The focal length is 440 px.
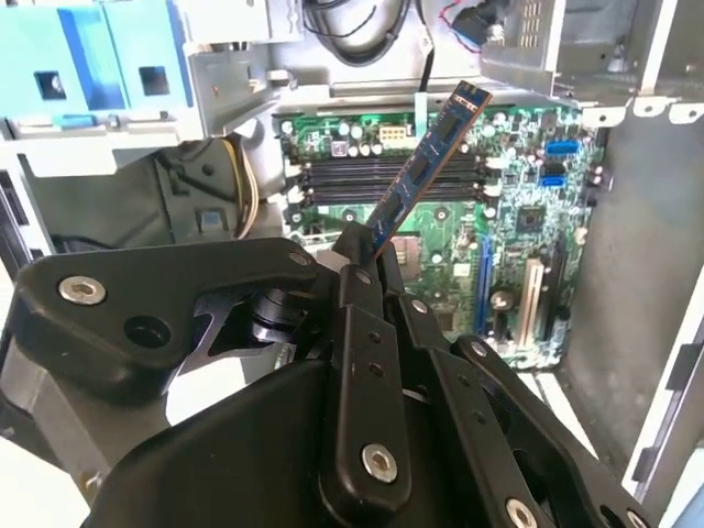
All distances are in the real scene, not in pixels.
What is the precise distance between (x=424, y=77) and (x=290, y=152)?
111mm

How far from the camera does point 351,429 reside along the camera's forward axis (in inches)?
2.58

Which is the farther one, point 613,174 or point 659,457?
point 613,174

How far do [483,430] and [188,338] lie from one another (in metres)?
0.054

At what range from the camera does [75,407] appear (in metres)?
0.062

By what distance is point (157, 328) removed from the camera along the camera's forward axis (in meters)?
0.072

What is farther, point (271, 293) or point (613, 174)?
point (613, 174)

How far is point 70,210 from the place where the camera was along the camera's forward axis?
232 millimetres

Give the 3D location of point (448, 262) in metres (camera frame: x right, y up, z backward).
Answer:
(0.083, 0.001, -0.372)

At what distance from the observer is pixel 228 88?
22.1cm

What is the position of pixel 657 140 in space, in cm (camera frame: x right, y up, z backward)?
(19.0, 7.6, -26.7)

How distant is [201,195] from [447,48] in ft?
0.734

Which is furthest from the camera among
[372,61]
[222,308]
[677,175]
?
[372,61]

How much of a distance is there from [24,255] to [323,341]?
0.631 ft

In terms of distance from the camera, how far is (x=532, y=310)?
37.3 centimetres

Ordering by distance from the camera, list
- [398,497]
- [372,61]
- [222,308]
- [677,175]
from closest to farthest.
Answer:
[398,497]
[222,308]
[677,175]
[372,61]

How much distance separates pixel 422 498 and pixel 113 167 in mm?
196

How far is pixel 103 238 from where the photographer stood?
0.270m

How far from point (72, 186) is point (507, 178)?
0.292 m

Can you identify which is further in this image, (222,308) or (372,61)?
(372,61)

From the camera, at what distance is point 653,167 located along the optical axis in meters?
0.272

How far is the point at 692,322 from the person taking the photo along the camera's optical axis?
0.702 feet

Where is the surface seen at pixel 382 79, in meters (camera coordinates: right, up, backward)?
(0.023, 0.136, -0.321)
